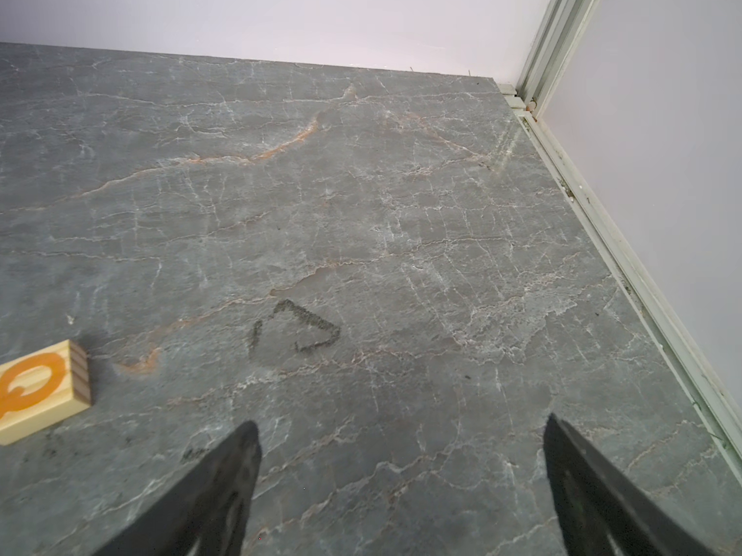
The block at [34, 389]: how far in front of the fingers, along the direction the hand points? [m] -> 0.039 metres
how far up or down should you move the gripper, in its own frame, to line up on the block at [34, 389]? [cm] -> down by 2.4 centimetres
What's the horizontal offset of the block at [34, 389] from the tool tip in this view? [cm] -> left by 15.9 centimetres
